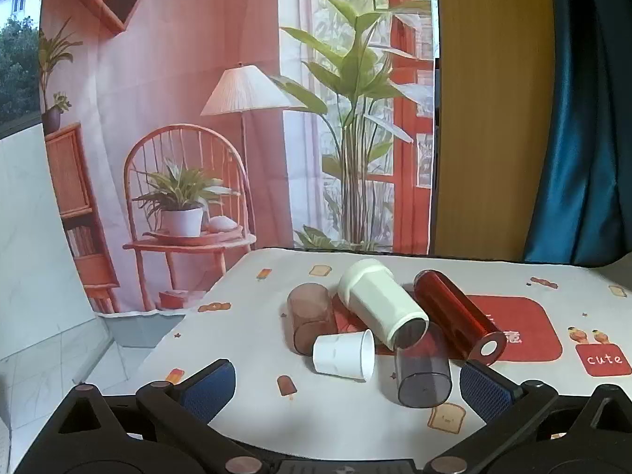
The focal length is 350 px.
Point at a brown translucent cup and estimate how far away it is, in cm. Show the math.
Location: (310, 317)
Edge pixels: (291, 322), (334, 316)
Size in the image = √((334 − 291)² + (322 − 316)²) = 43 px
True size ≈ 6.1 cm
Depth = focal length × true size / size in the image = 350 × 6.1 / 43 = 49.7 cm
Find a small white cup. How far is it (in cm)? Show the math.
Location: (344, 353)
Edge pixels: (311, 358), (374, 355)
Size in the image = √((374 − 311)² + (358 − 355)²) = 63 px
True size ≈ 8.0 cm
Depth = focal length × true size / size in the image = 350 × 8.0 / 63 = 44.4 cm
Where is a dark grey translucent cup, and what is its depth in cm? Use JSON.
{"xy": [423, 376], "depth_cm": 38.3}
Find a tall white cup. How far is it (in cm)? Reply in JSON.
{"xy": [383, 310], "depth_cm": 46.8}
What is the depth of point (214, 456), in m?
0.06
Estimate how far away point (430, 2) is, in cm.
65.2
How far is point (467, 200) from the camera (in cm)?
82.3
